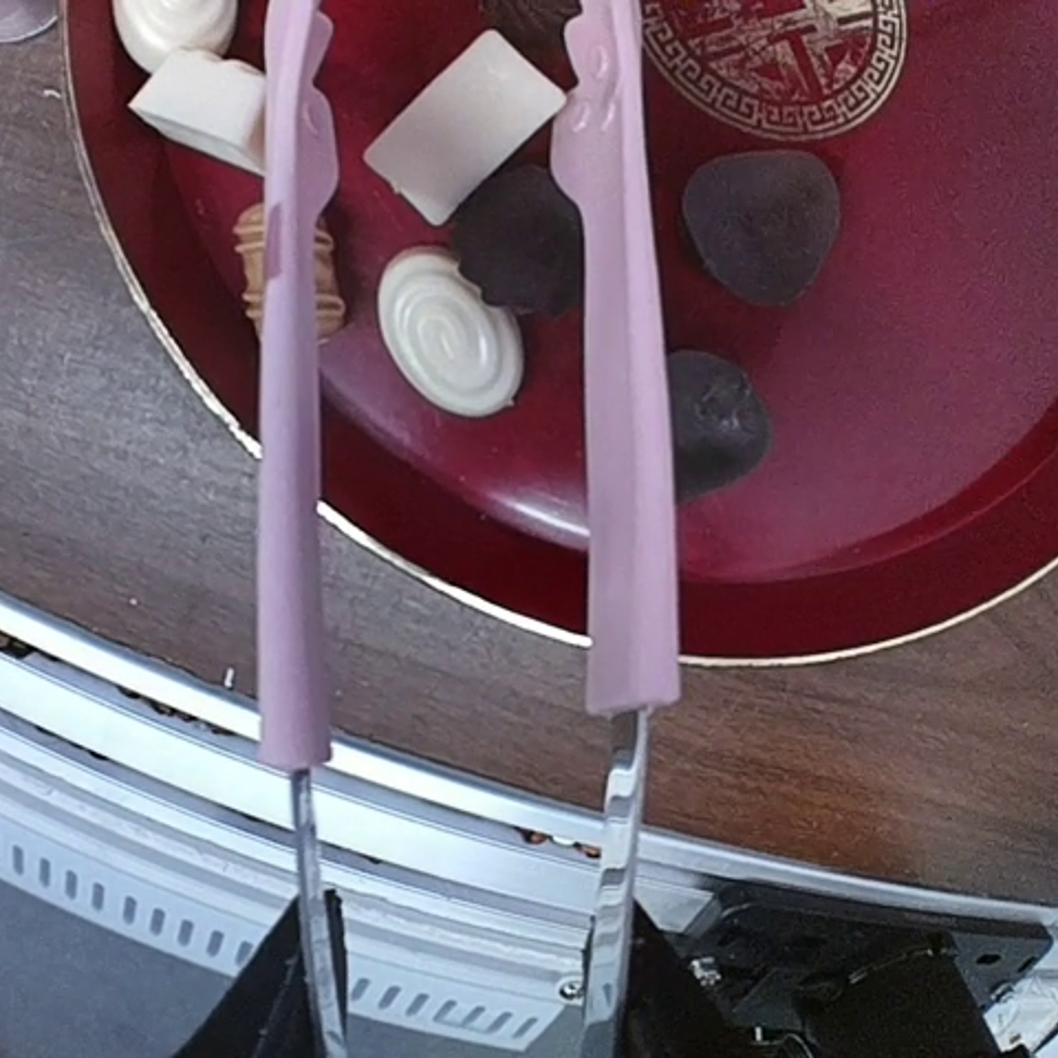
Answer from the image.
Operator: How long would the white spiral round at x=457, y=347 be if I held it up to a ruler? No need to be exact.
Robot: ~4 centimetres
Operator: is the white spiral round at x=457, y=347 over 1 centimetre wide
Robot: yes
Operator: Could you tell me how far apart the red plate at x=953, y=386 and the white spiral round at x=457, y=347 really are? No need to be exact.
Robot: ~13 centimetres
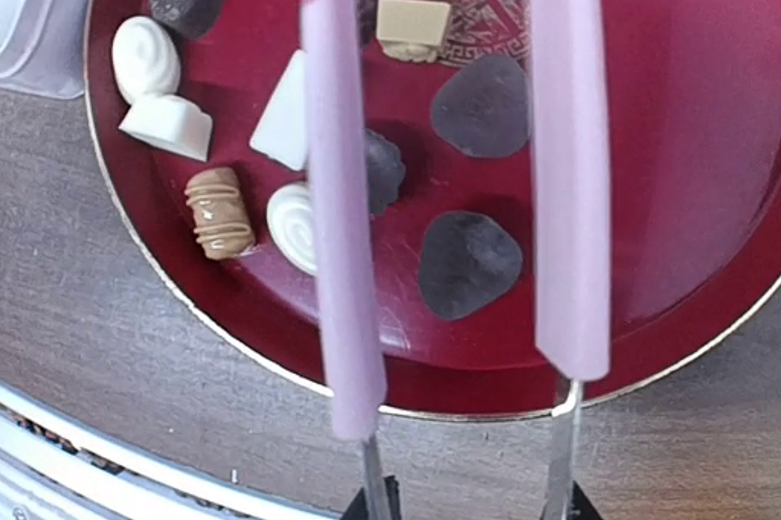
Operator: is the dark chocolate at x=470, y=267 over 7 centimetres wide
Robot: no
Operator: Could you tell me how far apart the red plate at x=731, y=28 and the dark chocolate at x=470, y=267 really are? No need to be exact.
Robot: ~14 centimetres
